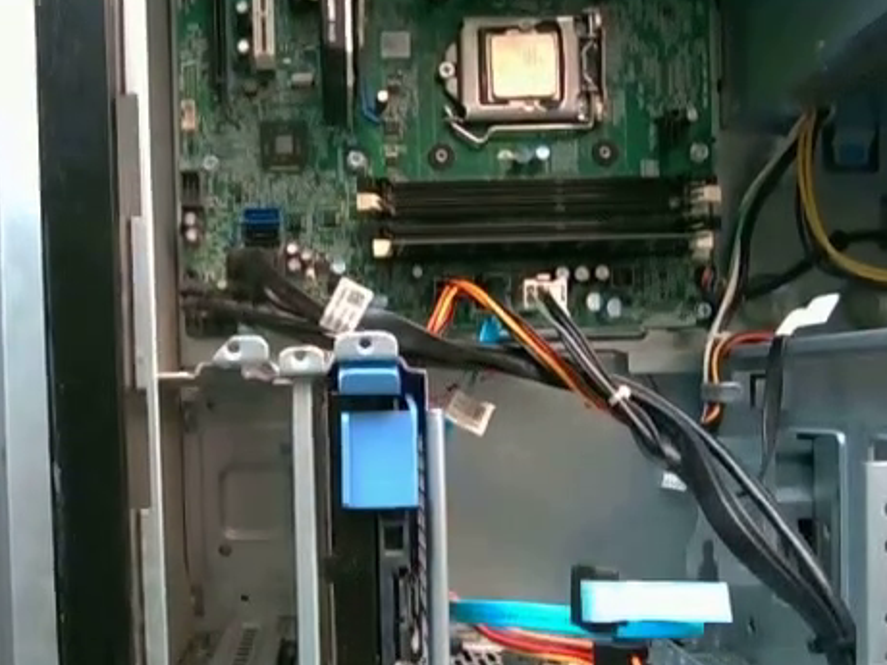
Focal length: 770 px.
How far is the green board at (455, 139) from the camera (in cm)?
35.2
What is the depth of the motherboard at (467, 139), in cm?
35.2
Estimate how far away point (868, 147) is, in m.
0.356
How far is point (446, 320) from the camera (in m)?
0.309
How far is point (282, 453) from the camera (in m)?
0.362
